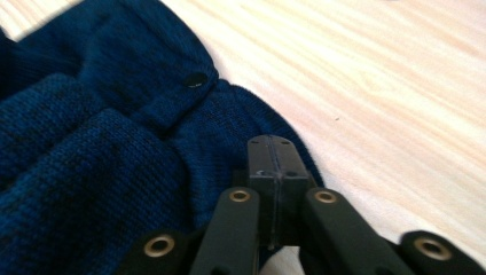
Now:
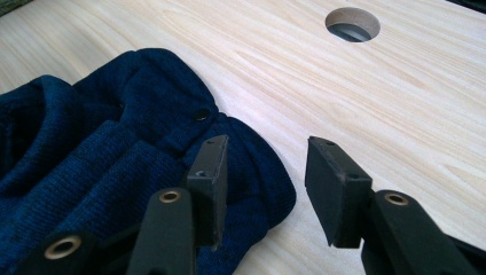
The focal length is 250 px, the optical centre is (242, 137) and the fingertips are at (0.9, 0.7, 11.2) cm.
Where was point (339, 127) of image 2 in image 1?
[373, 103]
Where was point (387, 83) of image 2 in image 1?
[431, 48]
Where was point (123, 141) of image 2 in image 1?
[80, 107]
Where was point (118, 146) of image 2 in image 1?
[71, 113]
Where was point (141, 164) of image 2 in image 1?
[108, 144]
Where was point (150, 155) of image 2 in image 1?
[124, 131]
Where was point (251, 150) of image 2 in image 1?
[264, 128]
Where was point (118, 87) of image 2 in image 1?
[80, 39]
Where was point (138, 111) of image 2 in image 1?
[104, 69]
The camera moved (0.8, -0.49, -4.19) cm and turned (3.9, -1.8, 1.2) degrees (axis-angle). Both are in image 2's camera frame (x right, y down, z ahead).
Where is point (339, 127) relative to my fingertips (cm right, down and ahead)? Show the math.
In image 1: (373, 103)
Lens distortion: small
Corrected for the turn = (373, 103) rotated by (-3.9, 1.8, -1.2) degrees = (382, 117)
Disparity in x = 382 − 339 = 43 px
Pixels from centre = 382 − 242 = 140 px
Depth = (focal length × move right − pixels from centre × move ahead) ÷ disparity = (250 × 0.8 − 140 × (-4.19)) ÷ 43 = (200 − (-586.6)) ÷ 43 = 786.6 ÷ 43 = 18.3 cm
Right of the camera = (x − centre x) × depth ÷ focal length = (339 − 242) × 18.3 ÷ 250 = 7.1 cm
Down from the camera = (y − centre y) × depth ÷ focal length = (127 − 137) × 18.3 ÷ 250 = -0.7 cm
From the fingertips = (right, down, depth) − fingertips = (7.1, -0.7, 18.3) − (0.9, 0.7, 11.2) = (6.2, -1.4, 7.1) cm
Between the fingers? no
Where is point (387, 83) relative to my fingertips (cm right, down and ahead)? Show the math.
In image 1: (431, 48)
Lens distortion: small
Corrected for the turn = (431, 48) rotated by (-3.9, 1.8, -1.2) degrees = (437, 61)
Disparity in x = 437 − 387 = 50 px
Pixels from centre = 437 − 242 = 195 px
Depth = (focal length × move right − pixels from centre × move ahead) ÷ disparity = (250 × 0.8 − 195 × (-4.19)) ÷ 50 = (200 − (-817.05)) ÷ 50 = 1017.05 ÷ 50 = 20.3 cm
Right of the camera ≈ 11.9 cm
Down from the camera ≈ -4.5 cm
From the fingertips = (right, down, depth) − fingertips = (11.9, -4.5, 20.3) − (0.9, 0.7, 11.2) = (11.0, -5.2, 9.1) cm
Between the fingers? no
